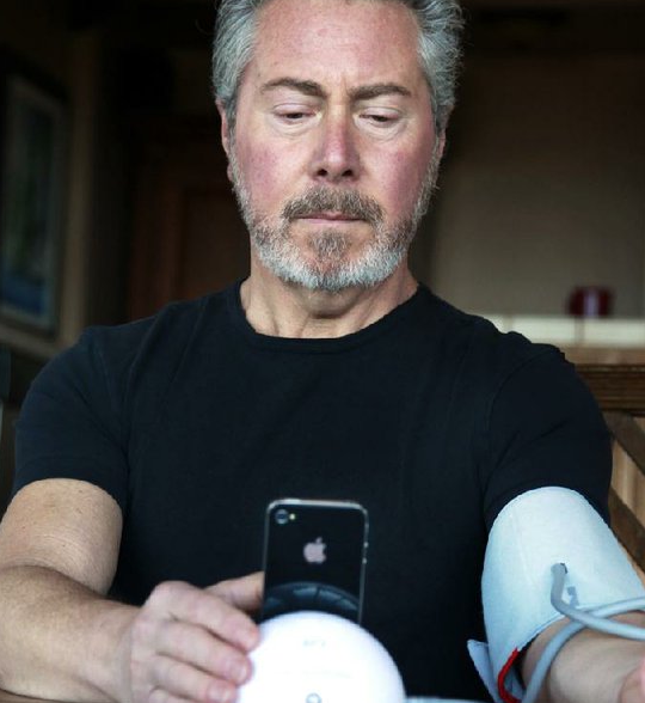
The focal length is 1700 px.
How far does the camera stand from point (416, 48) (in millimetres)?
1621

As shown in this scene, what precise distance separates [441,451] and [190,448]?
23 centimetres

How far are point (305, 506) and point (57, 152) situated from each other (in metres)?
6.00

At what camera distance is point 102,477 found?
1.51m

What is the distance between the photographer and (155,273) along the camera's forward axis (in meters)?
7.80

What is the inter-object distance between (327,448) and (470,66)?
644cm

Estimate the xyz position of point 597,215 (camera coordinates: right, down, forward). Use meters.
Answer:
(1.24, -0.61, 7.63)

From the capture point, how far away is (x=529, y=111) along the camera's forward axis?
773 cm

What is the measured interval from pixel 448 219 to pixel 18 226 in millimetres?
2190

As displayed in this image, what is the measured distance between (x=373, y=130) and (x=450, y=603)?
1.45 ft

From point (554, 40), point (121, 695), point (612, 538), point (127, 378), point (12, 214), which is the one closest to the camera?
point (121, 695)

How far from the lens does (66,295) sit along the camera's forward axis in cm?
701

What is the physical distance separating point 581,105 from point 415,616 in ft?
21.2

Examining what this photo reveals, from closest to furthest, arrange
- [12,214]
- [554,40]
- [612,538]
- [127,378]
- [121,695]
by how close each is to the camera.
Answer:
[121,695] → [612,538] → [127,378] → [12,214] → [554,40]

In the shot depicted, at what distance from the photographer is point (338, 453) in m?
1.49

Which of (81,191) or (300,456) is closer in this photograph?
(300,456)

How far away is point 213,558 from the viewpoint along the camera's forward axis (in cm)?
149

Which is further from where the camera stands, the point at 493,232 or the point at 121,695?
the point at 493,232

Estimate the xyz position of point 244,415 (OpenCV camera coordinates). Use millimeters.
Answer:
(-71, 58, 1536)

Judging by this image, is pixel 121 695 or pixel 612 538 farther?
pixel 612 538

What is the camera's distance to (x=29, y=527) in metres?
1.44

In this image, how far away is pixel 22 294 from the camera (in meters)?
6.43

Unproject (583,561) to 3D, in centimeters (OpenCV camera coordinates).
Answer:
(19, 16, 125)
